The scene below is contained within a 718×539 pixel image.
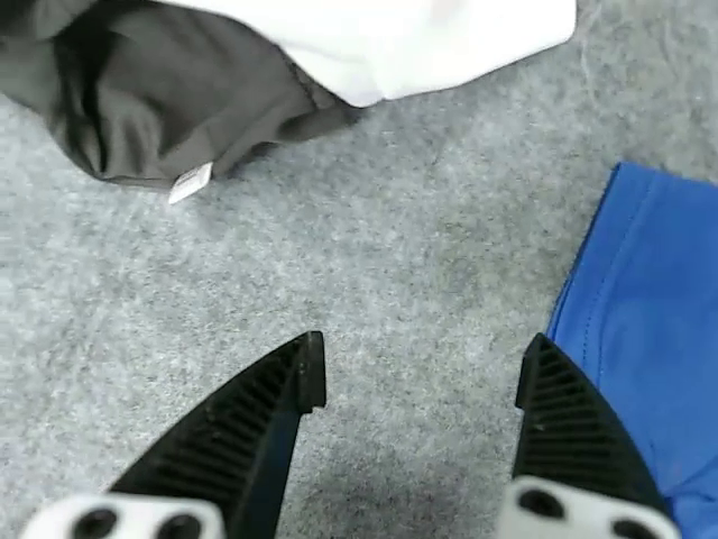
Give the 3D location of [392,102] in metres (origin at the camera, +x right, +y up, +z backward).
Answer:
(0.017, 0.058, -0.186)

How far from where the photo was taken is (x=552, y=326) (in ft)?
0.667

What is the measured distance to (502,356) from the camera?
210 mm

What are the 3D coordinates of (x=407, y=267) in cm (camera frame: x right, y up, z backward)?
(2.5, -0.2, -20.3)

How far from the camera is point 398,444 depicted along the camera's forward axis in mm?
220

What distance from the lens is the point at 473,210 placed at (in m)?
0.197

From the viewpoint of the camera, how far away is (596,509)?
7.2 cm

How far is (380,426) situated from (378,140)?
4.65 inches

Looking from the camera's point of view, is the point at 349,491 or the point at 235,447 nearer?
the point at 235,447

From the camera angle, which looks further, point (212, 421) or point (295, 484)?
point (295, 484)

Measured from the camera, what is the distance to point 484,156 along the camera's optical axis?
0.192 meters

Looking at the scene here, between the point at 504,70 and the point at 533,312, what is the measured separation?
0.094 metres

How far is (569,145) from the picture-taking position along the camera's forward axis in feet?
0.621

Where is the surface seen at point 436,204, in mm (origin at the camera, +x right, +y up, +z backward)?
(36, 22, -197)

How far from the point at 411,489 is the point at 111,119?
19.0cm

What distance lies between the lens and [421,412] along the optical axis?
0.710 feet

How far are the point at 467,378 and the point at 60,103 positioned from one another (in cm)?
18.0

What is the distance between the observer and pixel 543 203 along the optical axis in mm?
195

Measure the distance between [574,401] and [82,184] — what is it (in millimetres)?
178

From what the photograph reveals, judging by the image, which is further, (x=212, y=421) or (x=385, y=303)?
(x=385, y=303)

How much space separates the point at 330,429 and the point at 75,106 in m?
0.155
